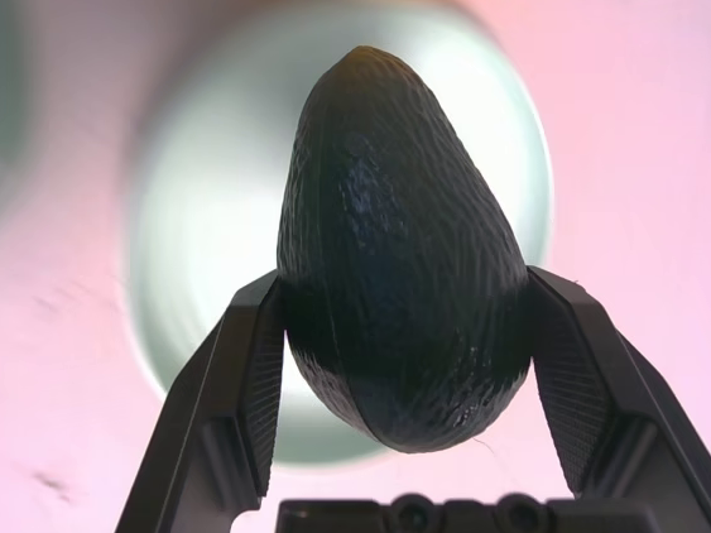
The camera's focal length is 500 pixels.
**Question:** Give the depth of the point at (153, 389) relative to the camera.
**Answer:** 188 mm

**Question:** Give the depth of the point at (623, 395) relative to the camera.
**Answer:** 79 mm

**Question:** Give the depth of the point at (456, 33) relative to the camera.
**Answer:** 180 mm

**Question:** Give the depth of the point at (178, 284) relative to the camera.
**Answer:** 181 mm

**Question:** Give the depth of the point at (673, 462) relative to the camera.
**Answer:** 72 mm

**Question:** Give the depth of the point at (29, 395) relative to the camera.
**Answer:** 172 mm

